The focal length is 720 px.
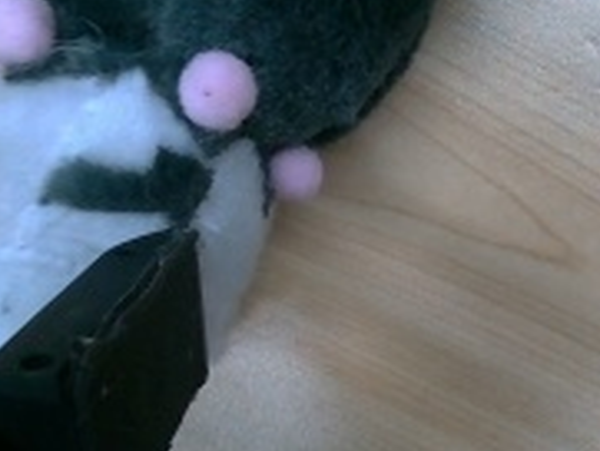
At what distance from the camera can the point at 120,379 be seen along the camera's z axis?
73 millimetres

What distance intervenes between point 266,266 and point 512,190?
51 millimetres

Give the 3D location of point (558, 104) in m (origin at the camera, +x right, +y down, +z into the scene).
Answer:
(0.050, -0.024, 0.135)

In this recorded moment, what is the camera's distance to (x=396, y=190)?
0.462 ft

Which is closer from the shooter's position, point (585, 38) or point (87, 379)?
point (87, 379)

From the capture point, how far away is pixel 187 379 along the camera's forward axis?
0.091 m

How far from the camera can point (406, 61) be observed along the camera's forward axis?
0.417 feet

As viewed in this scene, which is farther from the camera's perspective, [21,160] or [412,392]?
[412,392]

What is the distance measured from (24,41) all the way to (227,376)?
0.074 m

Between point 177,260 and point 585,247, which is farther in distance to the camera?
point 585,247

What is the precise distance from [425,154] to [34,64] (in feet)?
0.229

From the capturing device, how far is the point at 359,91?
116 mm

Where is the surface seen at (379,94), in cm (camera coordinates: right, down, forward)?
(1.4, -2.2, 12.0)

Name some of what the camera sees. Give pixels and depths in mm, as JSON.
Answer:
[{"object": "toy", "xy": [183, 31], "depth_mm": 104}]

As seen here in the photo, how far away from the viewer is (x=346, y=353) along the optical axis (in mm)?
144

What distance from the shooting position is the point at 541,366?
137mm

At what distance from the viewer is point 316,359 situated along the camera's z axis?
145mm

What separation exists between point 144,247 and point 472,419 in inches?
3.22
